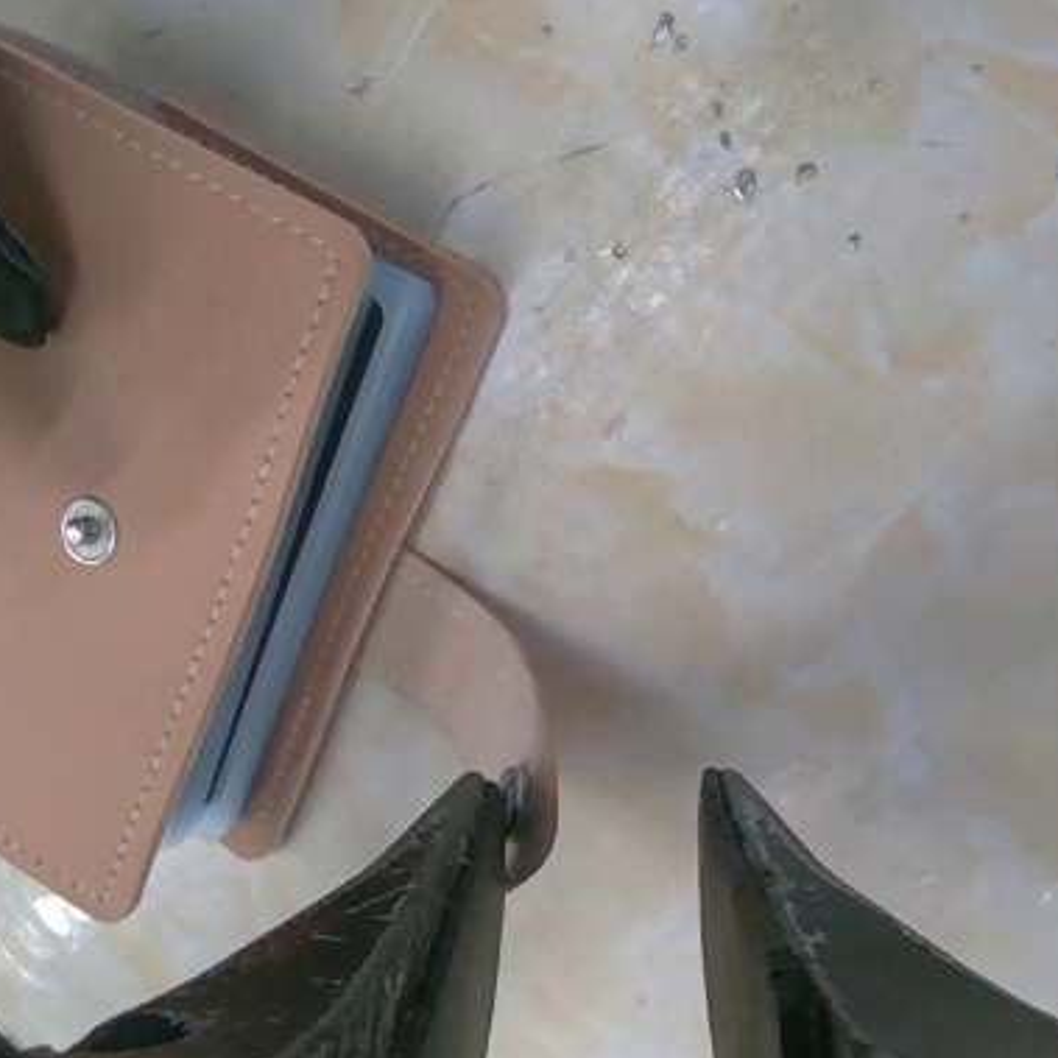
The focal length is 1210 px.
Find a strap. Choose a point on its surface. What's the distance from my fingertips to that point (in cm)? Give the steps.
Where the fingertips would meet: pixel (599, 795), depth ≈ 14.9 cm
Strap: pixel (445, 654), depth ≈ 18.1 cm
Forward = object depth - fingertip depth = 18.1 - 14.9 = 3.2 cm
Right of the fingertips ≈ -2.4 cm
Down from the fingertips ≈ -1.7 cm
Distance = √(forward² + right² + down²) = √(3.2² + (-2.4)² + (-1.7)²) = 4.3 cm
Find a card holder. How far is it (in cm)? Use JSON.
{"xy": [115, 576], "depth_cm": 15.7}
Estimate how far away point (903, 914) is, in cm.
17.3
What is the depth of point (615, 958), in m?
0.19
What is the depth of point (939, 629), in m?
0.16
